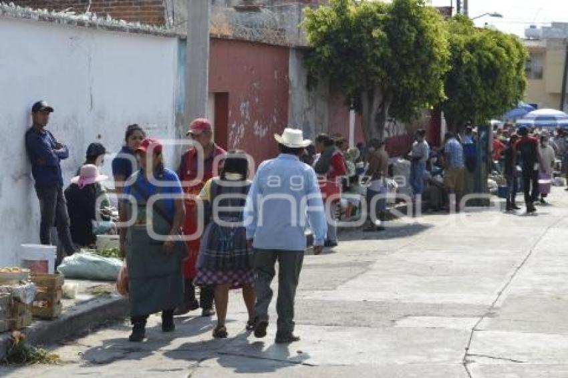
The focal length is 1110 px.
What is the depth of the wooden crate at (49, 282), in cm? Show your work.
Endpoints: (31, 280), (63, 278)
Physical size ~ 28.1 cm
Apparent size = sqrt((63 - 31)**2 + (280 - 278)**2) = 32 px
Depth = focal length * physical size / apparent size = 1110 * 28.1 / 32 = 974.7 cm
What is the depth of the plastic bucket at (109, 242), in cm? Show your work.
Endpoints: (95, 242), (119, 241)
Physical size ~ 28.0 cm
Apparent size = sqrt((119 - 95)**2 + (242 - 241)**2) = 24 px
Depth = focal length * physical size / apparent size = 1110 * 28.0 / 24 = 1295.0 cm
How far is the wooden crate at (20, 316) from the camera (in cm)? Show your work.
Endpoints: (17, 298), (17, 330)
Physical size ~ 26.0 cm
Apparent size = 330 - 298 = 32 px
Depth = focal length * physical size / apparent size = 1110 * 26.0 / 32 = 901.9 cm
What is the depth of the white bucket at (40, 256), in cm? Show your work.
Endpoints: (20, 257), (56, 257)
Physical size ~ 35.1 cm
Apparent size = 56 - 20 = 36 px
Depth = focal length * physical size / apparent size = 1110 * 35.1 / 36 = 1082.2 cm
